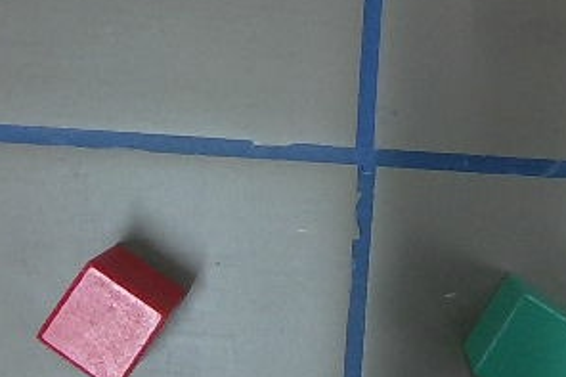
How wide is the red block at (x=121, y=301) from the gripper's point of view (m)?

Roughly 0.049 m.

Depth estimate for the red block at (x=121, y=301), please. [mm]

The camera is 441 mm from the red block at (x=121, y=301).

